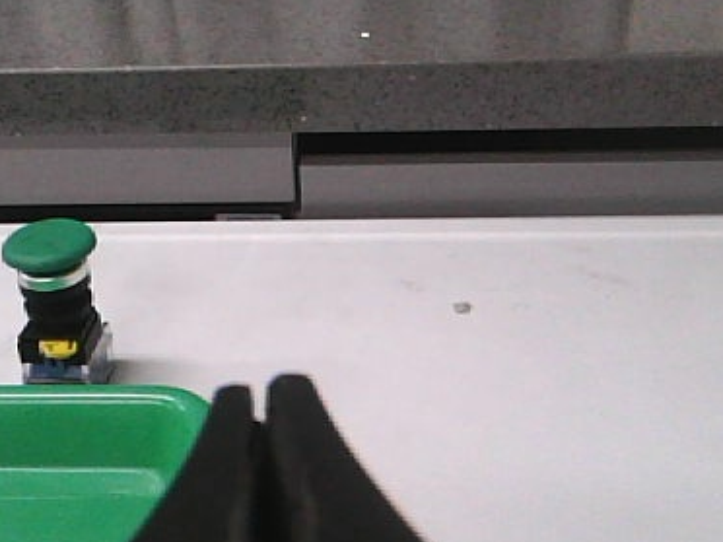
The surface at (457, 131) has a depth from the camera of 52.1 centimeters.
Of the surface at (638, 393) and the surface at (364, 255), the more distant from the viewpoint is the surface at (364, 255).
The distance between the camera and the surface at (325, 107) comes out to 51.5 centimeters.
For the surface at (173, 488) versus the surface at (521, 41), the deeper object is the surface at (521, 41).
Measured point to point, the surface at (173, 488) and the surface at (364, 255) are 43.5 centimeters apart.
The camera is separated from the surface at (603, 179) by 55.6 centimeters.
